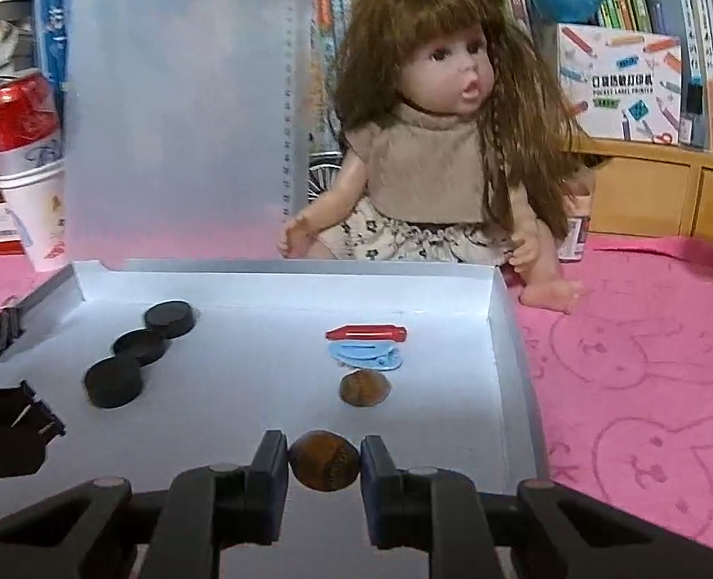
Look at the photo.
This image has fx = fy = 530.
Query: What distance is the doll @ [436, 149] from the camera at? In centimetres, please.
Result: 35
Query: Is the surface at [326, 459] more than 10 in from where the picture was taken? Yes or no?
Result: no
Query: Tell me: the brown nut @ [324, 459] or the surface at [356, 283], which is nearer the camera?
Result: brown nut @ [324, 459]
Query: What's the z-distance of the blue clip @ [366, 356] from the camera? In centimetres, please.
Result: 28
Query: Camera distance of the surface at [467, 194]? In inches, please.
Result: 14
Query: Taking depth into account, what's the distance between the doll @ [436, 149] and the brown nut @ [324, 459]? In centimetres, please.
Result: 27
